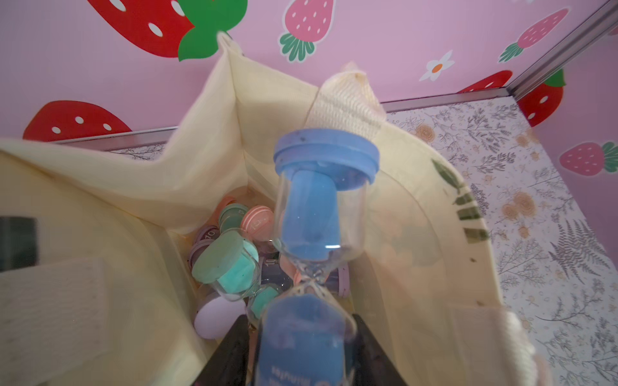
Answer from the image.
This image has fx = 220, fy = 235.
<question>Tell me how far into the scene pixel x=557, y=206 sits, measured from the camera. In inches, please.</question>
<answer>~16 inches.</answer>
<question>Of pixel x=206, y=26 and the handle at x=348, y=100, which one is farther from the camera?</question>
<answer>Pixel x=206, y=26.</answer>
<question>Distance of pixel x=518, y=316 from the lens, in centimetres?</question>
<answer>~34 centimetres.</answer>
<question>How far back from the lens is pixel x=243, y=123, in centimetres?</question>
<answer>~14 centimetres.</answer>
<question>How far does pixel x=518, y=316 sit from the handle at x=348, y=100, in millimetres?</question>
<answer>~449 millimetres.</answer>
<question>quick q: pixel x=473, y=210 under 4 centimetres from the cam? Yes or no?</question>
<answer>No.</answer>
